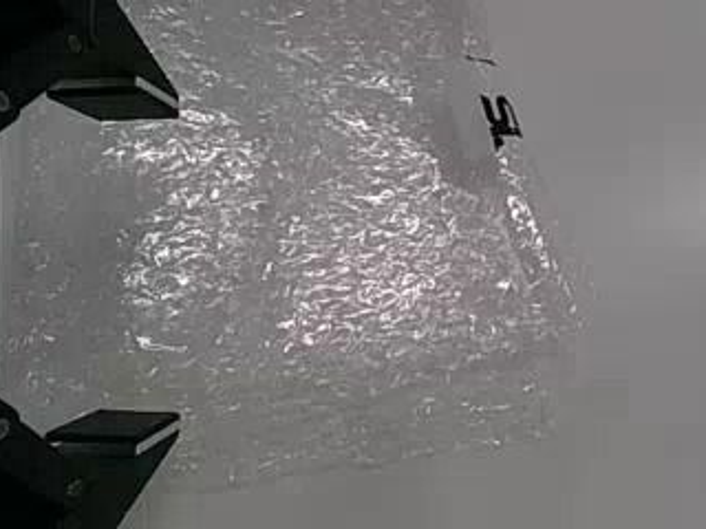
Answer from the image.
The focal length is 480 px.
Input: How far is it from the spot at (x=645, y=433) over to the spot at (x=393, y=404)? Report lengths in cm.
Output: Approximately 13.7 cm.
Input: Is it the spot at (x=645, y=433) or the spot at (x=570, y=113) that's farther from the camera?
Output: The spot at (x=570, y=113).
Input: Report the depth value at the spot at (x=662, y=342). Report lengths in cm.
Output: Approximately 25.3 cm.
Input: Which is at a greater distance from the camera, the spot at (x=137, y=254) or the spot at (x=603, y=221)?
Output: The spot at (x=603, y=221).
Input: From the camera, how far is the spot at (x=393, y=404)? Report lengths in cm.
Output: Approximately 22.2 cm.
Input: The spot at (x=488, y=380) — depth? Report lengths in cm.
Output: Approximately 23.3 cm.
